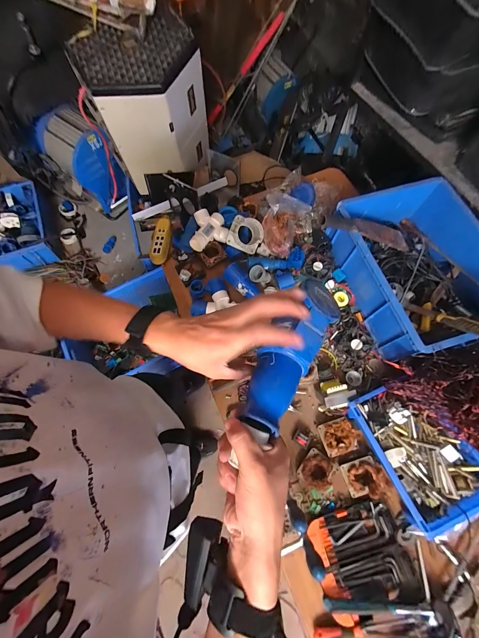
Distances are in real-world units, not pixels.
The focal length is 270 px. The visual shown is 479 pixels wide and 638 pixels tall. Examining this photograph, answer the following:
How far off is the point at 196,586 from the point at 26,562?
165mm

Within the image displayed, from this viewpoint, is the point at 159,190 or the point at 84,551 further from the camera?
the point at 159,190

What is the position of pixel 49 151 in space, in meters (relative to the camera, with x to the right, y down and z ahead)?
(-1.045, -0.919, 1.439)

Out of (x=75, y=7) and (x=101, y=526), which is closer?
(x=101, y=526)

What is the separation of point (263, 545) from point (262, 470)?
2.31 inches

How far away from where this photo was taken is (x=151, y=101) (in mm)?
1012

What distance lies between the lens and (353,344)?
81.9 cm

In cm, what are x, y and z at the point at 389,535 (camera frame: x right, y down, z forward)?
(35.8, 52.0, 68.1)

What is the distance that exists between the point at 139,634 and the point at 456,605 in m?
0.754

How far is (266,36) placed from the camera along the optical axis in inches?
50.49

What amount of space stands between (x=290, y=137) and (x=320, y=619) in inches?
80.69

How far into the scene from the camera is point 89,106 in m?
1.120

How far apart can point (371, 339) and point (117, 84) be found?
4.060 feet

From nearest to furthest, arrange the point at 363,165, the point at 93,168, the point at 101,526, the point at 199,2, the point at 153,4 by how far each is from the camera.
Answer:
1. the point at 101,526
2. the point at 153,4
3. the point at 199,2
4. the point at 93,168
5. the point at 363,165

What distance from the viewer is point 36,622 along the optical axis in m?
0.176

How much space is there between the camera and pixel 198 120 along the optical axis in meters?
1.286

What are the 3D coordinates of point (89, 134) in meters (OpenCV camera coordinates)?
(-0.784, -0.960, 1.380)

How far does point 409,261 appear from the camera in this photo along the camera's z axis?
34.48 inches

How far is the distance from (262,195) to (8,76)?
47.46 inches

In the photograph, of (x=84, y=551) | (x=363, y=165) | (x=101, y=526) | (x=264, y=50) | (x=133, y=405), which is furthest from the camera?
(x=363, y=165)

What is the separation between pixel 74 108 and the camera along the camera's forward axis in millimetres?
1314

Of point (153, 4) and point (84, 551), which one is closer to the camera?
point (84, 551)

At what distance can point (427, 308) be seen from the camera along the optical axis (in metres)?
0.813
